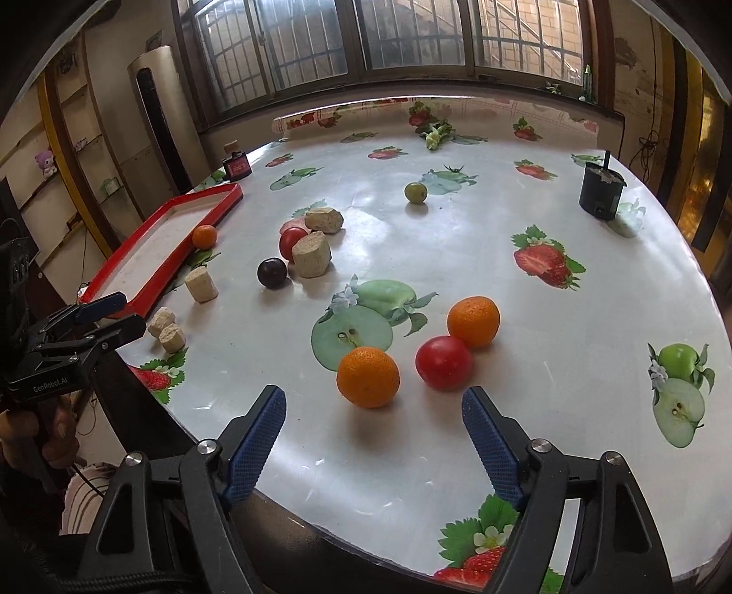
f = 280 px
Does the green fruit at (354,326) fall short of being as close to the camera as the orange at (367,378)?
Yes.

With one ping from a sonar on the camera, would it pick up the echo off the orange at (367,378) after the one off the green fruit at (354,326)?
No.

